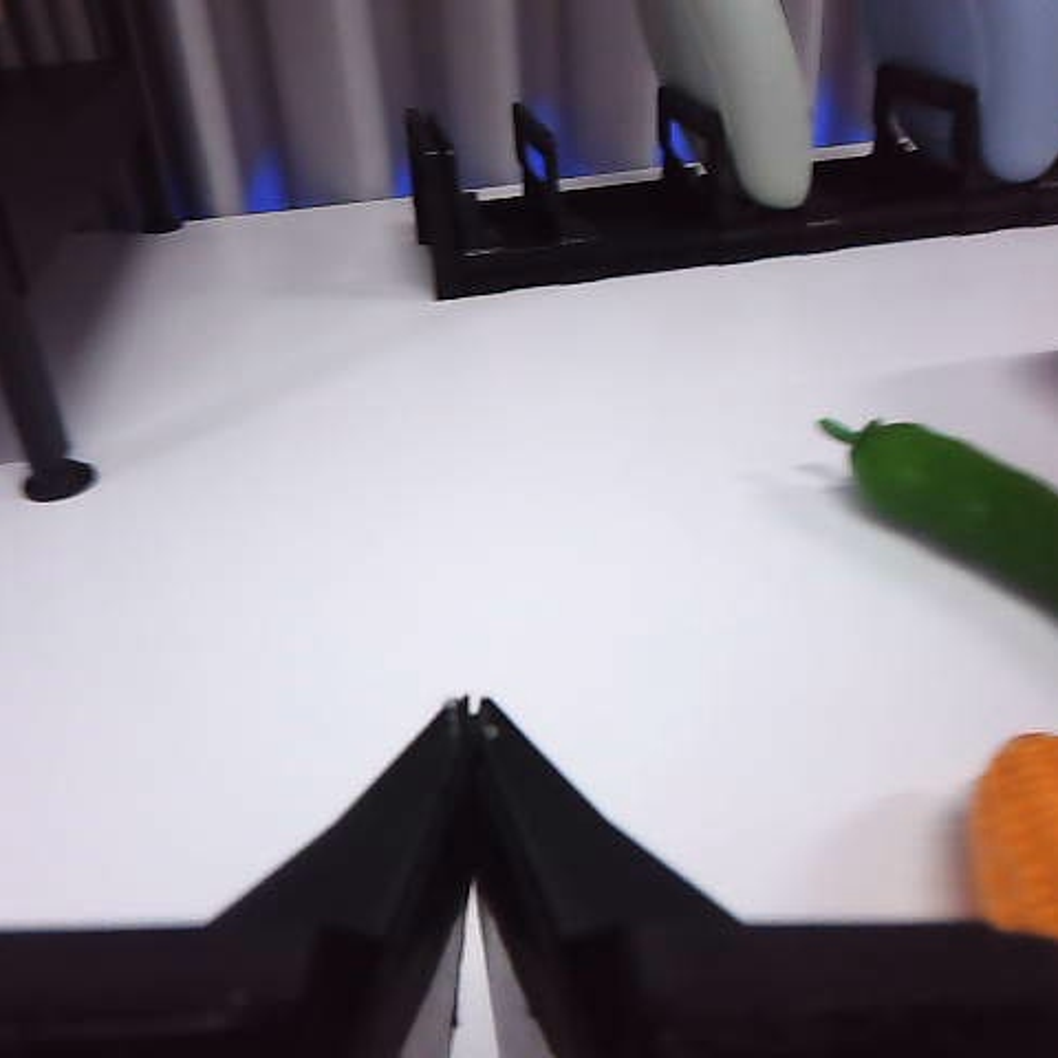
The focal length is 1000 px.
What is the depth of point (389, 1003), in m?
0.076
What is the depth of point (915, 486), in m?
0.323
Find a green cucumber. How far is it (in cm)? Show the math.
Position in the image: (1017, 532)
Endpoints: (980, 569), (1036, 476)
Apparent size = √((1036 - 980)² + (569 - 476)²) = 109 px
Actual size ≈ 3.4 cm
Depth = focal length × actual size / apparent size = 1000 × 3.4 / 109 = 31.2 cm
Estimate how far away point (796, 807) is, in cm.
24.8
